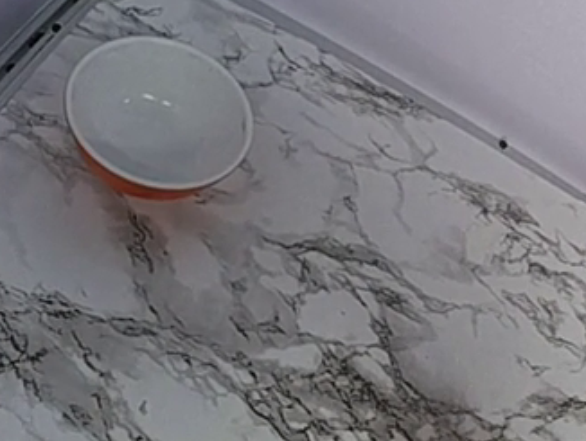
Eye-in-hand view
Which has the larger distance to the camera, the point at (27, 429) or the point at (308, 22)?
the point at (308, 22)
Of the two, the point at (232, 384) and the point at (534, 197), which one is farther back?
the point at (534, 197)
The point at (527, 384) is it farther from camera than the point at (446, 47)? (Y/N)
N
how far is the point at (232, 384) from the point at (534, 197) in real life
35.6 cm
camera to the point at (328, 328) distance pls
39.3 cm
